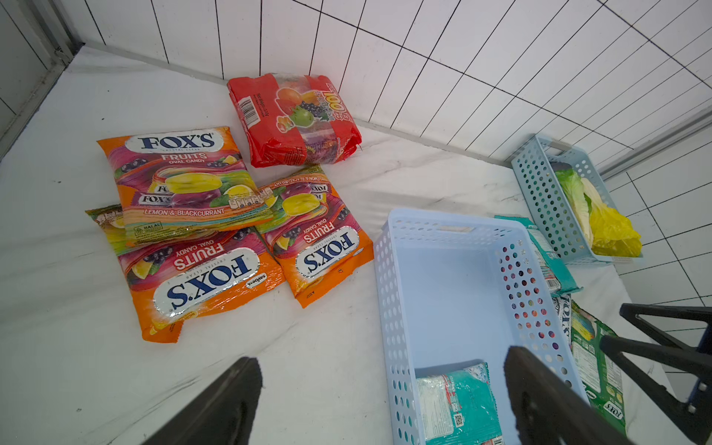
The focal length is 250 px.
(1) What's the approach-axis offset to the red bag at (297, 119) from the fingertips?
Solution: around 318 millimetres
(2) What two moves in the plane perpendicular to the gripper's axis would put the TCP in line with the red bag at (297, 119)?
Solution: 98 millimetres left, 50 millimetres up
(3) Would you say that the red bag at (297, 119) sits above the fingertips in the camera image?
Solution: yes
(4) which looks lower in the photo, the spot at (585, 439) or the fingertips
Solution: the spot at (585, 439)
